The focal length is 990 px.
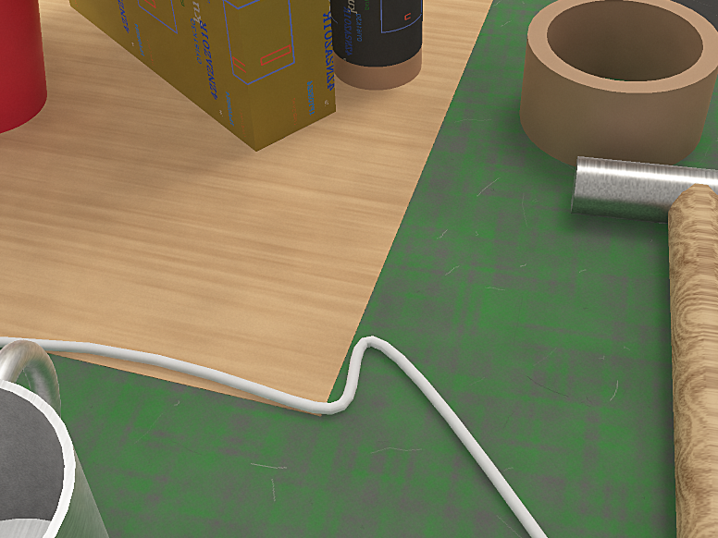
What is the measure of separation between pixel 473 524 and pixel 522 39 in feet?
1.074

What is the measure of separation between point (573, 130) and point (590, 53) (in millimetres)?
79

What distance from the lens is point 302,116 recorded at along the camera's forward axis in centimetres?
52.0

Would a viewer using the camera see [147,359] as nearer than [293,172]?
Yes

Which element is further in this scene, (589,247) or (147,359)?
(589,247)

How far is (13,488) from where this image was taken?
344 millimetres

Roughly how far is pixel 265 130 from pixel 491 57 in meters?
0.148

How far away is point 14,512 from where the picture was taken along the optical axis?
0.355 meters

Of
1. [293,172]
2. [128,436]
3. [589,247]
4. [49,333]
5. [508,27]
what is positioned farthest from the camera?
[508,27]

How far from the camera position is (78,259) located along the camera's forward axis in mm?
460

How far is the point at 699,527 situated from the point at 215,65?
1.039 ft

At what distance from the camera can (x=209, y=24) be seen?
0.485 metres

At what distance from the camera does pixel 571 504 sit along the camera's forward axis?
360mm

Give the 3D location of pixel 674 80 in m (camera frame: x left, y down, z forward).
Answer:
(-0.148, -0.088, 0.466)

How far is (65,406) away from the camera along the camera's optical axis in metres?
0.399

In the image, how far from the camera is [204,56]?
0.507 meters

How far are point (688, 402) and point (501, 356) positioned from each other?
79 mm

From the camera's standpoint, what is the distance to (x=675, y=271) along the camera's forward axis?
416 mm

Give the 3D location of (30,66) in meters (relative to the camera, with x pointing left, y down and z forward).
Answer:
(0.172, -0.106, 0.520)

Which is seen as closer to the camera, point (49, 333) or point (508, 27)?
point (49, 333)

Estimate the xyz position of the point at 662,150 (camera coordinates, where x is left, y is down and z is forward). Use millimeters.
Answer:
(-149, -58, 486)

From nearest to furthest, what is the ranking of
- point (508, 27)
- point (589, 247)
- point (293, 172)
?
point (589, 247)
point (293, 172)
point (508, 27)

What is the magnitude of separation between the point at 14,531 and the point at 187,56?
0.268 m
